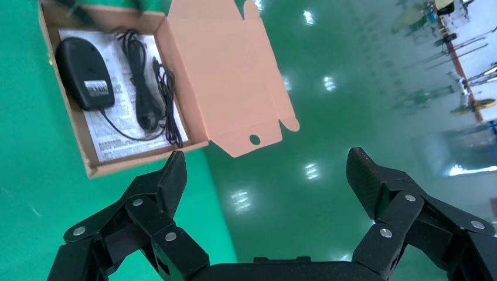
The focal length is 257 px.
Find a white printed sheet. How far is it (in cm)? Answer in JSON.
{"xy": [114, 143], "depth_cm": 38.6}
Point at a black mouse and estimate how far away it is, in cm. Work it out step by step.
Location: (85, 72)
Opposite edges: (71, 37), (95, 109)
Apparent size = √((95 − 71)² + (109 − 37)²) = 76 px
Physical size ≈ 11.2 cm
Distance = focal length × physical size / apparent size = 257 × 11.2 / 76 = 37.9 cm
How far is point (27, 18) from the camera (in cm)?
35.6
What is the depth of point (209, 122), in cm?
42.7
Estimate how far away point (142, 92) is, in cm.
43.1
